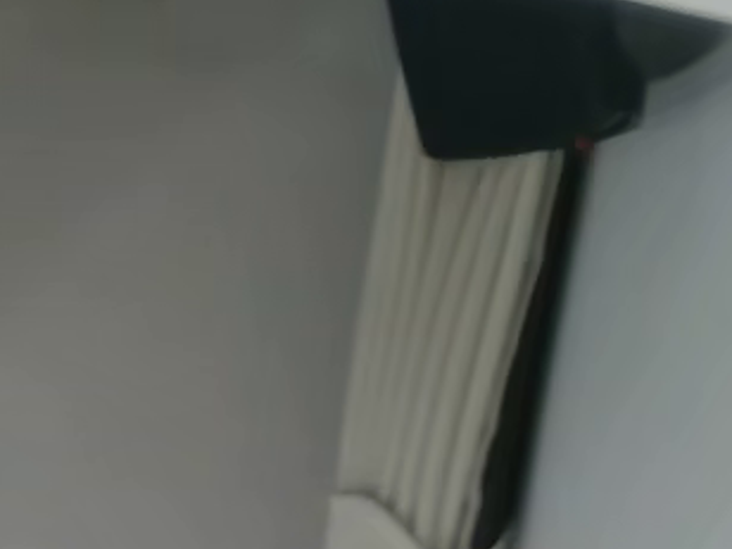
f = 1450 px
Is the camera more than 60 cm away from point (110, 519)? Yep.
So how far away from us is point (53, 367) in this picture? Approximately 137 cm.
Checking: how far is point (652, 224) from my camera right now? Approximately 96 cm.
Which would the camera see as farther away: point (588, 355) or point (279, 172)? Point (279, 172).
